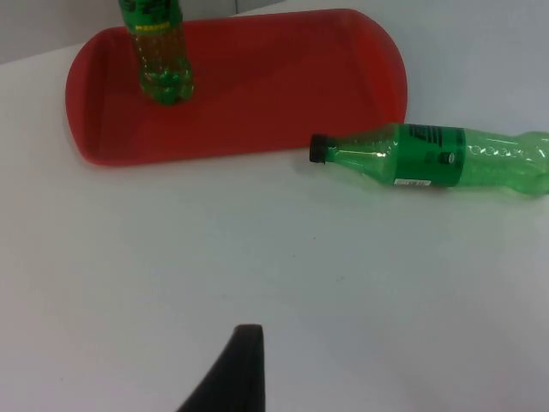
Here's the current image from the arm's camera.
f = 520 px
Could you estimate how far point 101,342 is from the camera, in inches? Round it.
Roughly 17 in.
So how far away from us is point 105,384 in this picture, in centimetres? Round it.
I'd estimate 40 cm.
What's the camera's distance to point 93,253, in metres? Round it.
It's 0.48 m away.
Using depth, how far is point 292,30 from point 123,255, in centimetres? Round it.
About 39 cm apart.
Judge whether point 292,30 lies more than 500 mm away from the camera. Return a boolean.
true
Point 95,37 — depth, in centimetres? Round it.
About 66 cm from the camera.
